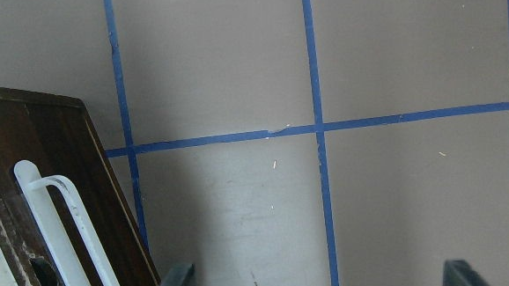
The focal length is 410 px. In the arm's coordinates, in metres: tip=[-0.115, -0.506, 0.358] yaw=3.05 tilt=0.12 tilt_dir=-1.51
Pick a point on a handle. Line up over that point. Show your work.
Handle: pixel (32, 183)
Spot straight below the gripper: (310, 176)
Offset right in the image ≈ -0.238 m
Offset up in the image ≈ 0.014 m
Image right, in the arm's axes = (cos(yaw), sin(yaw)) = (cos(3.05), sin(3.05)) = (-0.996, 0.091)
Image up, in the arm's axes = (-sin(yaw), cos(yaw)) = (-0.091, -0.996)
Move = offset right * image right + offset up * image up = -0.238 * (-0.996, 0.091) + 0.014 * (-0.091, -0.996) = (0.236, -0.036) m
New position = tip + move = (-0.115, -0.506) + (0.236, -0.036) = (0.121, -0.542) m
Distance to move = sqrt(0.236^2 + (-0.036)^2) = 0.239 m
Already lined up (within 0.02 m)? 0.239 >= 0.02, so no
